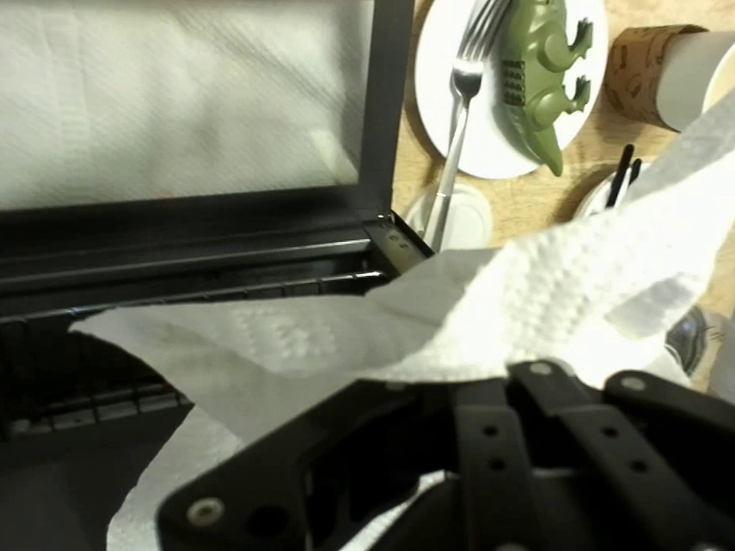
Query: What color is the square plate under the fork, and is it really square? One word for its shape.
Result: Round
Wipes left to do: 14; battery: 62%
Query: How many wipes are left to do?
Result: 14 wipes
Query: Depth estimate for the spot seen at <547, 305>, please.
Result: about 13.5 cm
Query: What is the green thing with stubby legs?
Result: A toy crocodile or dinosaur
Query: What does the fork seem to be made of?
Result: The fork seems to be made of metal.
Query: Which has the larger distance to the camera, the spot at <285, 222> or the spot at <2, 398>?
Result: the spot at <285, 222>
